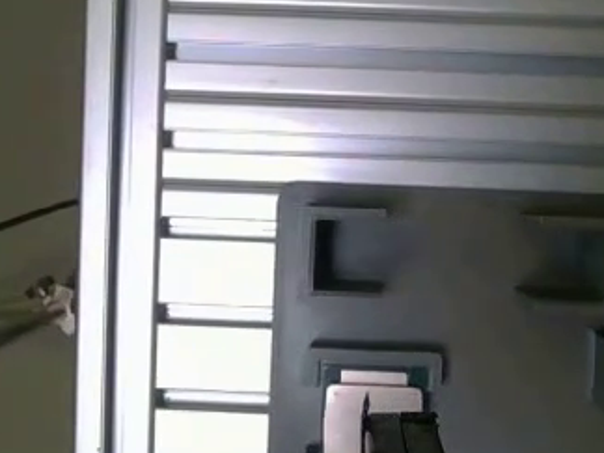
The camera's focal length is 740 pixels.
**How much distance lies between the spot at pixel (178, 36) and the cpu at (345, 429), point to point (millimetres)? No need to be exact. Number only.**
190

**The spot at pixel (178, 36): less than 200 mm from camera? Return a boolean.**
false

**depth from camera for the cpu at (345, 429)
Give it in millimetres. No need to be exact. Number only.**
315

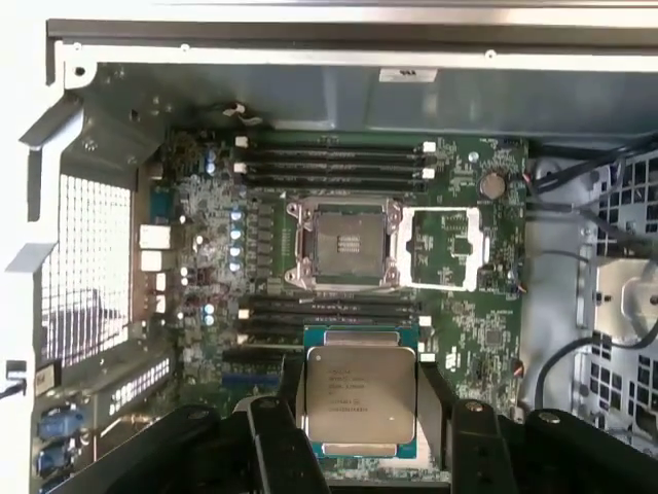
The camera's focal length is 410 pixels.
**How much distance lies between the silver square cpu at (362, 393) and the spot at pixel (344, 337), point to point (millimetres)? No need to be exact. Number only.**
23

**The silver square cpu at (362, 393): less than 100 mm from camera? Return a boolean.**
false

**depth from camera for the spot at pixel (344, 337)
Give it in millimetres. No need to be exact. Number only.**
163

